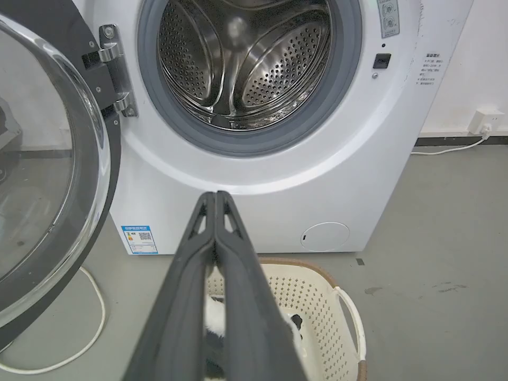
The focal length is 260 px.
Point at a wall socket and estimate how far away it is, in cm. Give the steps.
Position in the image: (489, 117)
Opposite edges: (479, 134), (493, 108)
Size in the image = √((493 − 479)² + (134 − 108)²) = 30 px
Actual size ≈ 10.9 cm
Distance from the camera = focal length × actual size ÷ size in the image = 260 × 10.9 ÷ 30 = 94.5 cm
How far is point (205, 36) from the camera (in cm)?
69.6
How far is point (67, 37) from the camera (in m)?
0.300
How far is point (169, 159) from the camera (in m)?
0.507
